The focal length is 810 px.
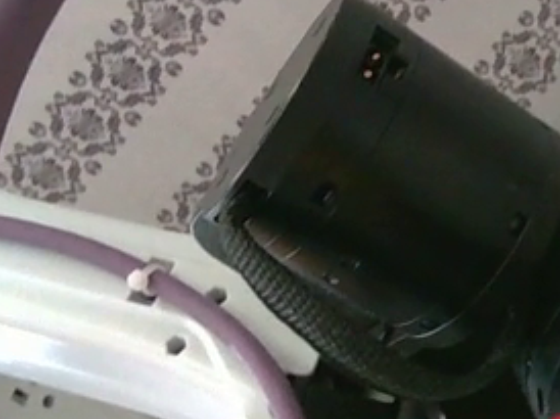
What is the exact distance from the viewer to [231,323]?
235 mm

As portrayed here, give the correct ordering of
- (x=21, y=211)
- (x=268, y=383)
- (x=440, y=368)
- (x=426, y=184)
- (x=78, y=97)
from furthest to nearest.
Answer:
(x=78, y=97) → (x=21, y=211) → (x=268, y=383) → (x=440, y=368) → (x=426, y=184)

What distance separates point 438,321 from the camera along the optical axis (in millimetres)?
174

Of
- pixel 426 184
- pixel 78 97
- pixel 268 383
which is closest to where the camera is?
pixel 426 184

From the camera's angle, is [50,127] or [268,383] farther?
[50,127]

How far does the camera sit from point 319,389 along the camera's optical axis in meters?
0.228

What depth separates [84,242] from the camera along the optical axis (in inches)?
10.40

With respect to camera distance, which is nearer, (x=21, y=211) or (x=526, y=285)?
(x=526, y=285)

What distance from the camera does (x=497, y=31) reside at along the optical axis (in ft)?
2.312

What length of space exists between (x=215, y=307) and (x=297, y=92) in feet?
0.341

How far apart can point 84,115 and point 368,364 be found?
584mm

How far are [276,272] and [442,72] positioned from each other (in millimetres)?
56

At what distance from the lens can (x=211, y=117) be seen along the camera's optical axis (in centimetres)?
73.5

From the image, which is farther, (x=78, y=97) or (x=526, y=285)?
(x=78, y=97)

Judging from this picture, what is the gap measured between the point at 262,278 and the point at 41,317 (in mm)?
105

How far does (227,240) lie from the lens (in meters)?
0.176

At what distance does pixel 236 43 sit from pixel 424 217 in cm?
57.2

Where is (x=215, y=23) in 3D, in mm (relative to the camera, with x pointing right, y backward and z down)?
(-53, -702, -160)

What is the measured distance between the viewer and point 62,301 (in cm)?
26.0

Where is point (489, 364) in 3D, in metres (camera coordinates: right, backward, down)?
(0.048, -0.182, 0.036)

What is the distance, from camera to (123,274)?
0.844ft

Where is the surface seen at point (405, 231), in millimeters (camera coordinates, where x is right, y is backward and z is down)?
(25, -160, 4)

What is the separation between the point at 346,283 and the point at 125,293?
0.104m
